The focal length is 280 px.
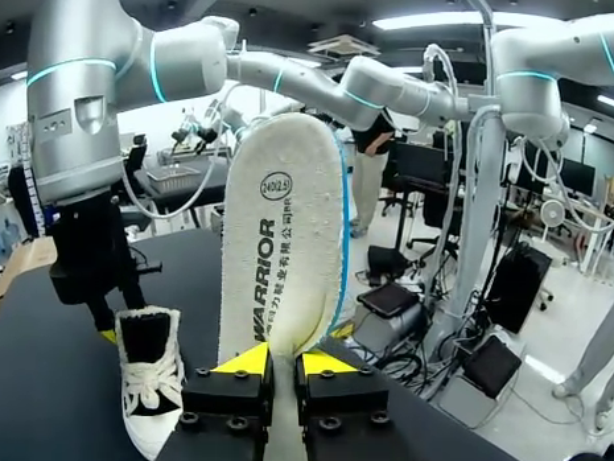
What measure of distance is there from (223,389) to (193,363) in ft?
1.131

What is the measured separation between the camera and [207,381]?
74 mm

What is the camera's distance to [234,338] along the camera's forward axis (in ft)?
0.407

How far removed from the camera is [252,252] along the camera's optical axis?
0.122 m

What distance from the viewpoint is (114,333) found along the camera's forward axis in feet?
0.878

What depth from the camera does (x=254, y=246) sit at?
0.122 metres

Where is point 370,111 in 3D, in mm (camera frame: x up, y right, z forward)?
(289, 157, 626)

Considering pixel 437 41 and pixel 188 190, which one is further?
pixel 437 41

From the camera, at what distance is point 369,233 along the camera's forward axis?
2955 mm

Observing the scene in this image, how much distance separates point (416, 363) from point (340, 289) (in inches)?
48.73

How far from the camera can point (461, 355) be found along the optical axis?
3.233ft

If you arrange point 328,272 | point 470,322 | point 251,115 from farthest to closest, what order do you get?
point 251,115 → point 470,322 → point 328,272

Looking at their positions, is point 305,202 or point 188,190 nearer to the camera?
point 305,202

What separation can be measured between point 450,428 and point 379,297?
988 mm

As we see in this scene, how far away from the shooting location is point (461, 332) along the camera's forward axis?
103.1 centimetres

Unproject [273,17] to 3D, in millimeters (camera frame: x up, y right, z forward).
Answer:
(4074, -535, 4172)

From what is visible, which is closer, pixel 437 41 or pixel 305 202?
pixel 305 202

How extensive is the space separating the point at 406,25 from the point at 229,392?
4.009 meters

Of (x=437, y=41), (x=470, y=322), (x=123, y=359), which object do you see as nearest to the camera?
(x=123, y=359)

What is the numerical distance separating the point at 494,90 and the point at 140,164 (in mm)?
3903

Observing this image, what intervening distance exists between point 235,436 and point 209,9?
16.877 ft

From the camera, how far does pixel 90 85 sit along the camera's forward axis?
0.163m

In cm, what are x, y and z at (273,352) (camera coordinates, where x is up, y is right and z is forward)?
(-5.0, -1.3, 10.7)
